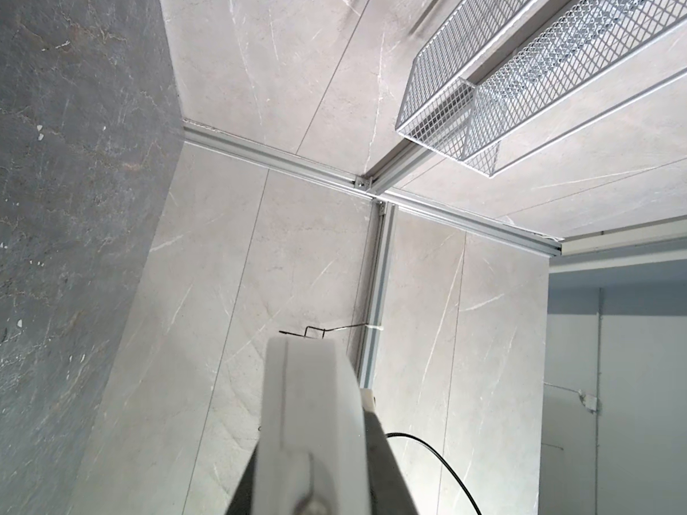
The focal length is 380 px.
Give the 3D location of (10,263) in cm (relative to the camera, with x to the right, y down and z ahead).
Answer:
(-24.1, 0.4, 26.5)

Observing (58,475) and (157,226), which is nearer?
(58,475)

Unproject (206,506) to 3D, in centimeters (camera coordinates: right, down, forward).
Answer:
(-25.7, 42.8, 74.2)

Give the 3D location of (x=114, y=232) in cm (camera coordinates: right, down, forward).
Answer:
(-29.1, -3.1, 46.9)

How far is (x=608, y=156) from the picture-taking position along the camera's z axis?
1.985ft

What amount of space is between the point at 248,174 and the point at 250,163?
0.024 m

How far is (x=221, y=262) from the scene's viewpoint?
31.40 inches

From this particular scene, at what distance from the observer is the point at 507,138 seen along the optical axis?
1.993 ft

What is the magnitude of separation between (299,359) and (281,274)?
2.530 ft

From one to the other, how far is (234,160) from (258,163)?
0.053m

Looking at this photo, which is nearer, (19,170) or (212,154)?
(19,170)

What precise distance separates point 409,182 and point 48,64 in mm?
699

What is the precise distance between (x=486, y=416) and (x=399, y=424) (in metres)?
0.216

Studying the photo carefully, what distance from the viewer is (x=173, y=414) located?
742 millimetres

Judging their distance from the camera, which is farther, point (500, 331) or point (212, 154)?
point (500, 331)

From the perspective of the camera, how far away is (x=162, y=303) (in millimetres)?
751

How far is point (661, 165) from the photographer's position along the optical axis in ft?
1.975

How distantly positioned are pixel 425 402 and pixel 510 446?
0.233 metres

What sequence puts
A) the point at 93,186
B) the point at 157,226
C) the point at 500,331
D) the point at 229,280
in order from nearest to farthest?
the point at 93,186 → the point at 157,226 → the point at 229,280 → the point at 500,331

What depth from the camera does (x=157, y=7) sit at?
39.7cm

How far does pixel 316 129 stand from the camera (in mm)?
698

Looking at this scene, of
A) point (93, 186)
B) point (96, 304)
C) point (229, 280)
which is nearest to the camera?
point (93, 186)

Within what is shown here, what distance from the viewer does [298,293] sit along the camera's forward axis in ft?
2.751
